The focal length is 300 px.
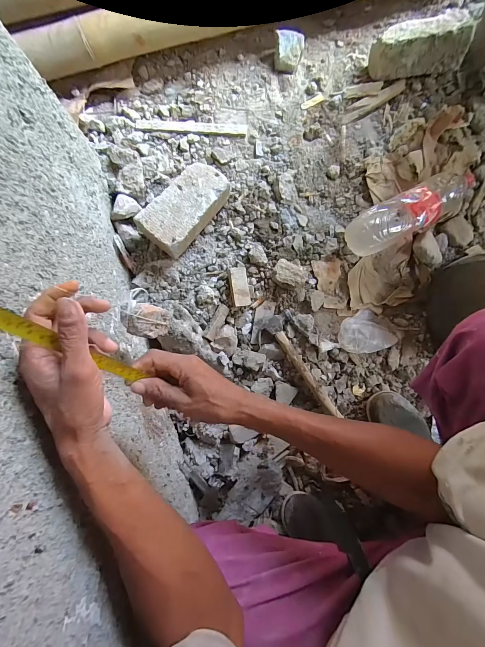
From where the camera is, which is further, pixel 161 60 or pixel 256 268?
pixel 161 60

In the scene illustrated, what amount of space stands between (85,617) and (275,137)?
889 mm

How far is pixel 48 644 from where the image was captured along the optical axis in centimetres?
22.7

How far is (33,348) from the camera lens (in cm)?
25.0

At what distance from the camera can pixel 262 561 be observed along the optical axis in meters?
0.39

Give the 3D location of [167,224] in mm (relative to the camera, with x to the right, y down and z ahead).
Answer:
(-154, -204, 612)

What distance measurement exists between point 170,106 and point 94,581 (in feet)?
3.10

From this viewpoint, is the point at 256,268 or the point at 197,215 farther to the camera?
the point at 256,268

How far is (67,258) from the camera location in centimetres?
43.6

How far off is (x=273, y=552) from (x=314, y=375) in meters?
0.35

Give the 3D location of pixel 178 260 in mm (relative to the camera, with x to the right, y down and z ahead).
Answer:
(-145, -143, 674)

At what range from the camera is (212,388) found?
0.33 m

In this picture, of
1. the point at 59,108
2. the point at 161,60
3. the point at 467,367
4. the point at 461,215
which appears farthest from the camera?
the point at 161,60

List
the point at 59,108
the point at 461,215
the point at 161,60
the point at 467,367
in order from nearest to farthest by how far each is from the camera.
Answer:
the point at 467,367
the point at 59,108
the point at 461,215
the point at 161,60

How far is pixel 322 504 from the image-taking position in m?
0.63

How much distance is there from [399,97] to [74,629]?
3.607 ft

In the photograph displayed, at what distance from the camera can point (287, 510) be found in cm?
64.6

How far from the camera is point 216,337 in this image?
0.66 metres

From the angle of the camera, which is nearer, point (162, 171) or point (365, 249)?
point (365, 249)

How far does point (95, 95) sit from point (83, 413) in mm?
890

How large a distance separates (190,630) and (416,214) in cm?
75.3

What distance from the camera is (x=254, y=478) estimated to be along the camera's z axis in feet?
2.09

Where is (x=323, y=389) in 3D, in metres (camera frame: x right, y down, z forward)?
(0.182, 0.147, 0.667)
